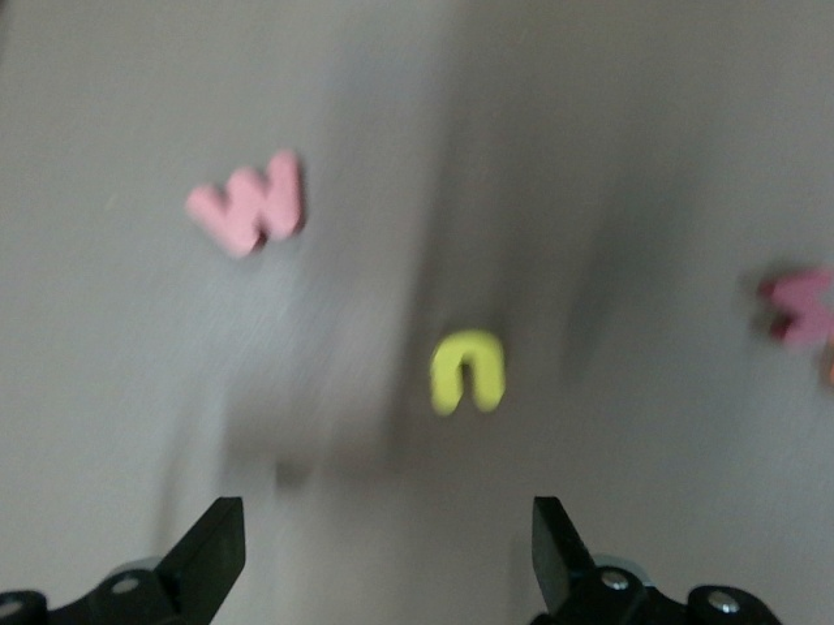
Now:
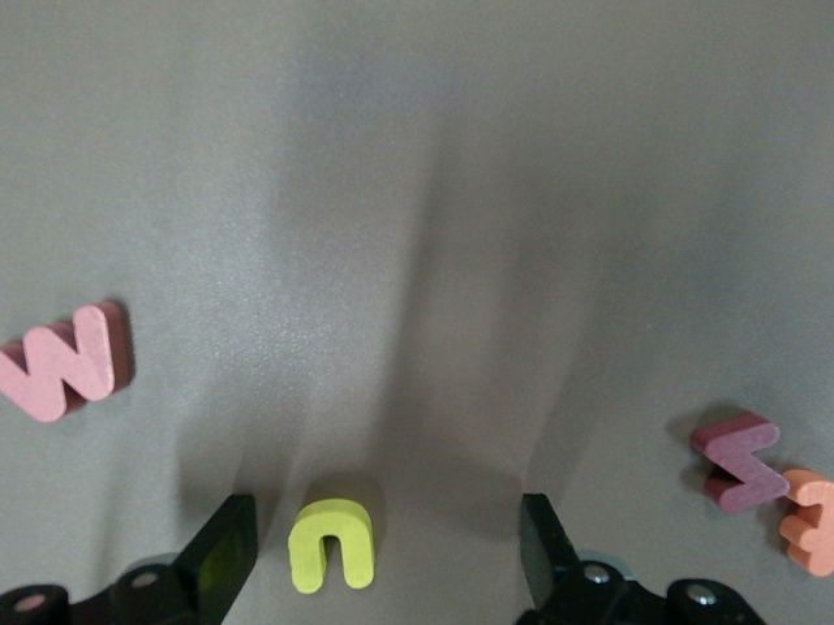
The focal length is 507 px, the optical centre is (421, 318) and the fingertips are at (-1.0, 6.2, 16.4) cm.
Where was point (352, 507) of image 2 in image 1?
[484, 339]
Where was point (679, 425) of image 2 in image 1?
[748, 278]
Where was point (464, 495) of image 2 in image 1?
[571, 334]
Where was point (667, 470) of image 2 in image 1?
[738, 317]
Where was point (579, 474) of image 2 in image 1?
[663, 320]
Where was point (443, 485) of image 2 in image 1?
[555, 323]
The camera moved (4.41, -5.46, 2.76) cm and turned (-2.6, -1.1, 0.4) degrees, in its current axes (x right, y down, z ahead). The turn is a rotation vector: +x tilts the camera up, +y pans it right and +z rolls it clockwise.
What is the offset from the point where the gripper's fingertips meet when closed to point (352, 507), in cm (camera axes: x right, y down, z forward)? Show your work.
In image 1: (484, 339)
Lens distortion: small
Without the rotation = (484, 339) rotated by (2.6, 1.1, -0.4) degrees = (494, 316)
Disparity in y = 316 - 507 = -191 px
Pixels from centre = 316 - 318 = -2 px
Depth = (focal length · move down - pixels from centre · move ahead) / disparity = (507 · (-5.46) - (-2) · 2.76) / (-191) = (-2768.22 - (-5.52)) / (-191) = -2762.7 / (-191) = 14.5 cm
Right of the camera = (x - centre x) · depth / focal length = (352 - 421) · 14.5 / 507 = -2.0 cm
Down from the camera = (y - centre y) · depth / focal length = (507 - 318) · 14.5 / 507 = 5.4 cm
Offset = (right, down, depth) - fingertips = (-2.0, 5.4, 14.5) - (-1.0, 6.2, 16.4) = (-1.0, -0.8, -1.9) cm
Would closing now pinch that exact spot? yes
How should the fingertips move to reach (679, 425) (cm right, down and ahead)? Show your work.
In image 1: (748, 278)
Lens distortion: small
Without the rotation = (748, 278) rotated by (2.6, 1.1, -0.4) degrees = (763, 252)
Disparity in y = 252 - 425 = -173 px
Pixels from centre = 252 - 318 = -66 px
Depth = (focal length · move down - pixels from centre · move ahead) / disparity = (507 · (-5.46) - (-66) · 2.76) / (-173) = (-2768.22 - (-182.16)) / (-173) = -2586.06 / (-173) = 14.9 cm
Right of the camera = (x - centre x) · depth / focal length = (679 - 421) · 14.9 / 507 = 7.6 cm
Down from the camera = (y - centre y) · depth / focal length = (425 - 318) · 14.9 / 507 = 3.1 cm
Offset = (right, down, depth) - fingertips = (7.6, 3.1, 14.9) - (-1.0, 6.2, 16.4) = (8.6, -3.1, -1.5) cm
Would closing now pinch that exact spot? no
